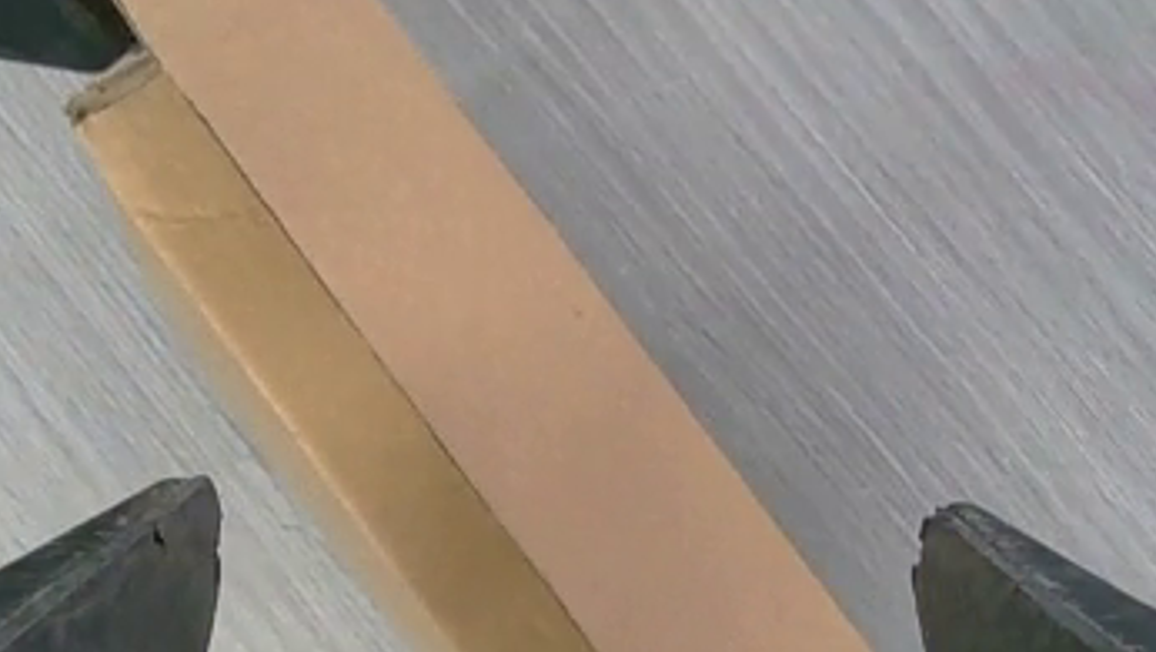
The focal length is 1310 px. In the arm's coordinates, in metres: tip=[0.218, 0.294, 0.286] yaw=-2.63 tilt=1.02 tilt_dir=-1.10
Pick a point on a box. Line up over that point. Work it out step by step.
Box: pixel (415, 349)
Going straight down, the gripper lands at: (543, 533)
Offset right in the picture ≈ -0.022 m
Offset up in the picture ≈ 0.031 m
Picture right, in the arm's axes = (cos(yaw), sin(yaw)) = (cos(-2.63), sin(-2.63)) = (-0.872, -0.490)
Picture up, in the arm's axes = (-sin(yaw), cos(yaw)) = (0.490, -0.872)
Move = offset right * picture right + offset up * picture up = -0.022 * (-0.872, -0.490) + 0.031 * (0.490, -0.872) = (0.034, -0.016) m
Target = tip + move = (0.218, 0.294) + (0.034, -0.016) = (0.252, 0.278) m
Length of the move = sqrt(0.034^2 + (-0.016)^2) = 0.038 m
Lined up already (within 0.02 m)? 0.038 >= 0.02, so no
